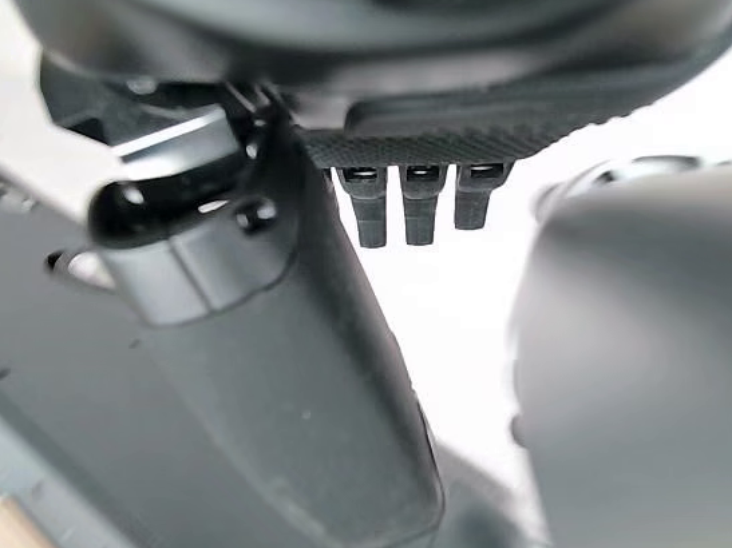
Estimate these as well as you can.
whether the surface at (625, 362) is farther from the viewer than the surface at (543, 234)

no

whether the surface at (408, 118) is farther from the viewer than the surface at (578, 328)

no

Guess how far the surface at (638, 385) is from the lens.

Around 7.1 cm.

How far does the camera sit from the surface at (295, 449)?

About 7.3 cm from the camera.

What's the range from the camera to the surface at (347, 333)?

That's 7.1 cm.

